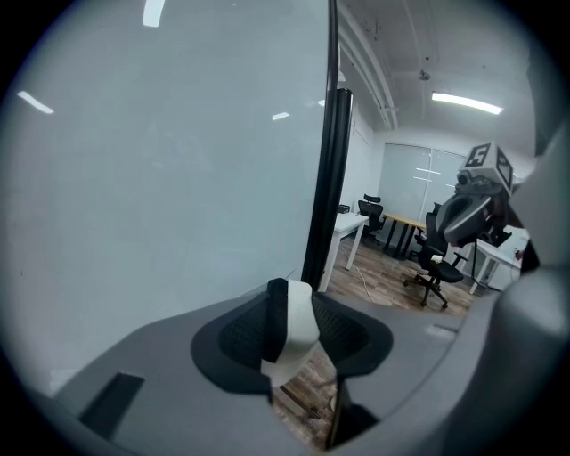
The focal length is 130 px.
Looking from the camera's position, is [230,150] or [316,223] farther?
[316,223]

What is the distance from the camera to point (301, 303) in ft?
0.32

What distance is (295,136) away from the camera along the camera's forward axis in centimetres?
9.3

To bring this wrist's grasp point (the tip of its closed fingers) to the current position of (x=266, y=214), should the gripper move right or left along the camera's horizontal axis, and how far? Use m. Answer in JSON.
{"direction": "left", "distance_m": 0.022}

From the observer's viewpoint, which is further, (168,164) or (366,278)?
(366,278)

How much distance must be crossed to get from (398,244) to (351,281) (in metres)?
1.55

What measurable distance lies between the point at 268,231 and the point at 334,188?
9.3cm

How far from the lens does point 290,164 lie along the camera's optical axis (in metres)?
0.10

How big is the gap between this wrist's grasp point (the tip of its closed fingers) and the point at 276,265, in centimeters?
2.8

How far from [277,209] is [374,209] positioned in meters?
2.89

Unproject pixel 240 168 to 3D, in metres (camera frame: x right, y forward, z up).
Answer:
(-0.027, 0.073, 0.035)

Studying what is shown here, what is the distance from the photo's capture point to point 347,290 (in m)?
1.38

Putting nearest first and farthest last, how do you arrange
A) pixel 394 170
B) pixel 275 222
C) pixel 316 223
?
pixel 275 222, pixel 316 223, pixel 394 170

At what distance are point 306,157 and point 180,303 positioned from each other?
0.482 feet

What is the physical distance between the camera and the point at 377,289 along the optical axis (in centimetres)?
139.4

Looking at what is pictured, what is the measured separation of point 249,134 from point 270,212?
5.4cm

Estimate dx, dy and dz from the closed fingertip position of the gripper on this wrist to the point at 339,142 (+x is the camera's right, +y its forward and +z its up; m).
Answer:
(0.050, 0.017, 0.146)

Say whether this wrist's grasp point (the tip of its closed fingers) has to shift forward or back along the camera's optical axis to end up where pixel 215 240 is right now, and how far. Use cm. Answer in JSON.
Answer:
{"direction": "back", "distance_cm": 3.5}

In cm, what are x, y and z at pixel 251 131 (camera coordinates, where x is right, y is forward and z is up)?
(-2.1, 6.9, 5.8)

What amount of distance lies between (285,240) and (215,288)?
70mm

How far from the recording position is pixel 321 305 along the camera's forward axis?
8.3cm

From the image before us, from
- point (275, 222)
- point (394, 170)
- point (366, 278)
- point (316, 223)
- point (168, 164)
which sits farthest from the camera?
point (394, 170)

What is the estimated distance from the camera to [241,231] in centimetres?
8.7

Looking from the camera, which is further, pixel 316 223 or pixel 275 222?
pixel 316 223

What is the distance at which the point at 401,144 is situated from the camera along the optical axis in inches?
86.75

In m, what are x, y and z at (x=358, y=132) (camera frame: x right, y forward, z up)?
(1.298, 1.956, 1.724)

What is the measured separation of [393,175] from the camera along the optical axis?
2507 mm
